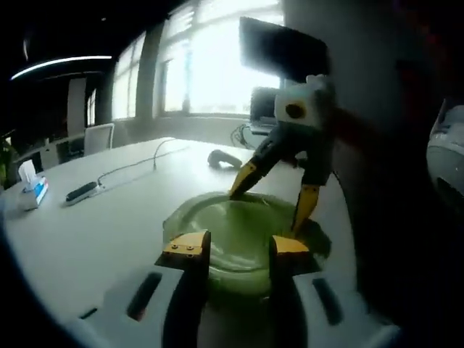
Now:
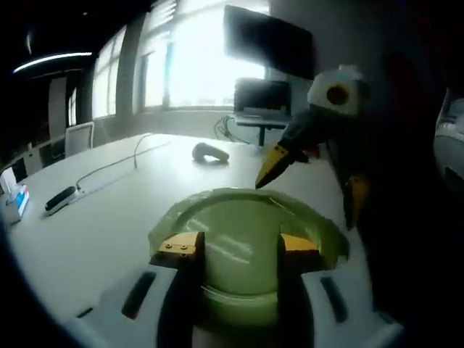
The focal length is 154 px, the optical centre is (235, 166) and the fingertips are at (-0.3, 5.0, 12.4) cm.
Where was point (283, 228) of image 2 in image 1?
[276, 230]
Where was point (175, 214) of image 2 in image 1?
[183, 212]
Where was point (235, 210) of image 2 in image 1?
[235, 211]
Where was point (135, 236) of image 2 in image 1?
[150, 230]
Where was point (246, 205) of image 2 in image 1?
[244, 206]
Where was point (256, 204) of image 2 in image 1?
[253, 206]
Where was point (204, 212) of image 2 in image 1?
[208, 211]
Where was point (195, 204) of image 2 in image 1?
[200, 204]
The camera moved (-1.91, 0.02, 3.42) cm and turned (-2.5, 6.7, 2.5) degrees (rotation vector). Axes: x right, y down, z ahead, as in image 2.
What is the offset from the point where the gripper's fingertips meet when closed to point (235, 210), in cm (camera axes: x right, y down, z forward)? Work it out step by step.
In image 1: (235, 211)
Lens distortion: small
Corrected for the turn = (235, 211) rotated by (2.5, -6.7, -2.5) degrees = (219, 204)
Shift in x = 219 − 235 = -16 px
Pixels from centre = 219 − 235 = -16 px
Depth = (focal length × move right − pixels from centre × move ahead) ÷ shift = (154 × (-1.91) − (-16) × 3.42) ÷ (-16) = (-294.14 − (-54.72)) ÷ (-16) = -239.42 ÷ (-16) = 15.0 cm
Right of the camera = (x − centre x) × depth ÷ focal length = (235 − 235) × 15.0 ÷ 154 = 0.0 cm
Down from the camera = (y − centre y) × depth ÷ focal length = (210 − 166) × 15.0 ÷ 154 = 4.3 cm
From the fingertips = (right, down, depth) − fingertips = (0.0, 4.3, 15.0) − (-0.3, 5.0, 12.4) = (0.3, -0.7, 2.6) cm
Is that point where the fingertips would close? no
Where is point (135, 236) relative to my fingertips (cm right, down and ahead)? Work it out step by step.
In image 1: (150, 230)
Lens distortion: too large to triangulate
Depth ≈ 17.9 cm
Right of the camera ≈ -15.2 cm
Down from the camera ≈ 10.6 cm
From the fingertips = (right, down, depth) − fingertips = (-15.2, 10.6, 17.9) − (-0.3, 5.0, 12.4) = (-14.9, 5.6, 5.5) cm
Is that point where the fingertips would close? no
